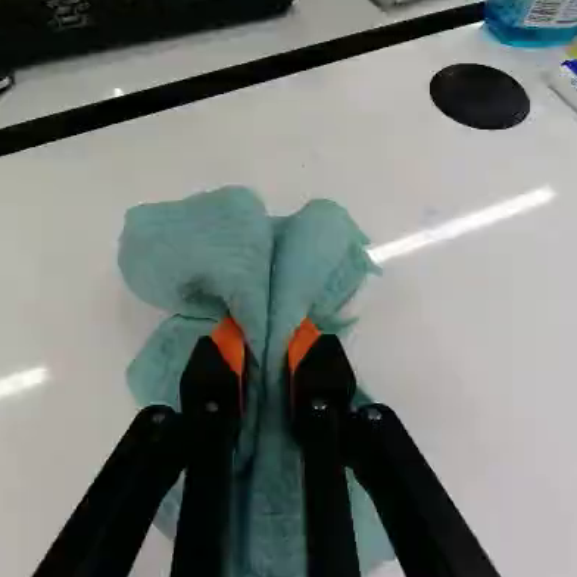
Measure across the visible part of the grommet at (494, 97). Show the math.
True size ≈ 9.1 cm
Edge pixels: (432, 97), (529, 97)
Size in the image = 529 - 432 = 97 px
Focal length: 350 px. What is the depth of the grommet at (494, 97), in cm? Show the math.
Depth = focal length * true size / size in the image = 350 * 9.1 / 97 = 32.8 cm
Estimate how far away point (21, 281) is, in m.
0.246
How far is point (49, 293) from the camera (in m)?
0.243
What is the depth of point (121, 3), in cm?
33.7
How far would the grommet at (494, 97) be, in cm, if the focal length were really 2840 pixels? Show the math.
Depth = focal length * true size / size in the image = 2840 * 9.1 / 97 = 266.4 cm
